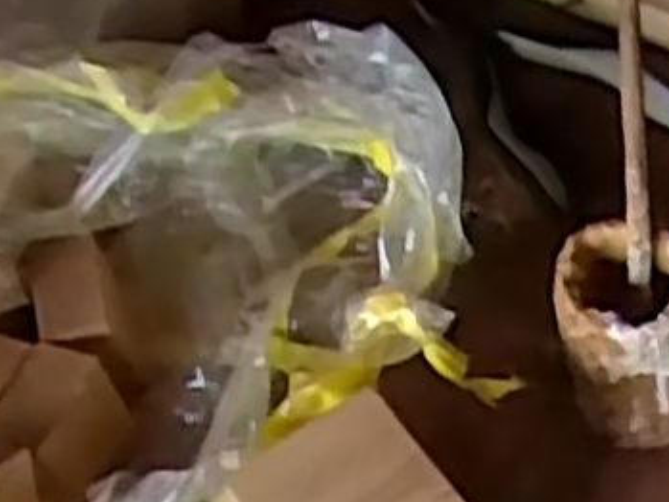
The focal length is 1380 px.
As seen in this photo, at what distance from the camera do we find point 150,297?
0.710m

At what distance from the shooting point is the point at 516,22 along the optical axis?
77.9 cm

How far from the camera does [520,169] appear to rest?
0.716 meters

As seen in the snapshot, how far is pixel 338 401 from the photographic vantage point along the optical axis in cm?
57.4

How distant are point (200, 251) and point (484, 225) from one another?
14.6cm

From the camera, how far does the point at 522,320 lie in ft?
2.180

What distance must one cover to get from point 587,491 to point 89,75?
11.47 inches

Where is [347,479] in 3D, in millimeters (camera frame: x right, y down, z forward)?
(5, 88, 534)

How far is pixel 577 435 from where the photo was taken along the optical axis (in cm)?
63.1

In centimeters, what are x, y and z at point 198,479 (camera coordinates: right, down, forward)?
(-5.4, 9.3, 57.6)

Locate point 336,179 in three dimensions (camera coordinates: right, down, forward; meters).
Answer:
(0.002, -0.037, 0.731)

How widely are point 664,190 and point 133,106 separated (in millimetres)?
265

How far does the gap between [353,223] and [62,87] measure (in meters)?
0.159

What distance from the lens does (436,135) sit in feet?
2.172

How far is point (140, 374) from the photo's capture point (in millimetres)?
700

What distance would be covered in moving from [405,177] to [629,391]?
15.9cm

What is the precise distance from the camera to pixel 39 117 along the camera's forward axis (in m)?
0.667

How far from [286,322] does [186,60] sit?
13.4cm
